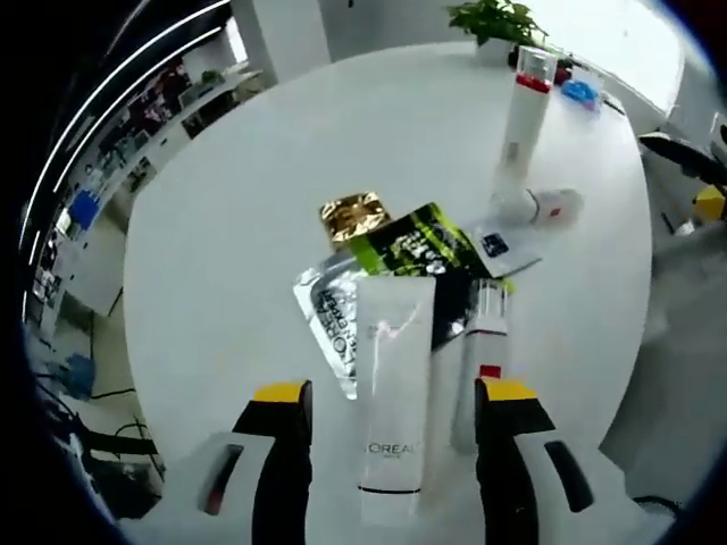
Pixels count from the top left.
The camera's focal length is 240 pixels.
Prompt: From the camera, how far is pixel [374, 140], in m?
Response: approximately 0.307 metres

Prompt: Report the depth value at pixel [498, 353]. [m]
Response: approximately 0.138 metres

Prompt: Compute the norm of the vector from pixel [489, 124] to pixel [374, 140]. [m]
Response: approximately 0.199 metres

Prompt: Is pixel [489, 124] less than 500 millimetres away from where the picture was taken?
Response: yep

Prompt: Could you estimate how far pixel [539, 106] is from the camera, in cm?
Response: approximately 16.1 centimetres

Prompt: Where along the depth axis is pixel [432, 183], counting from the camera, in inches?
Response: approximately 9.9 inches

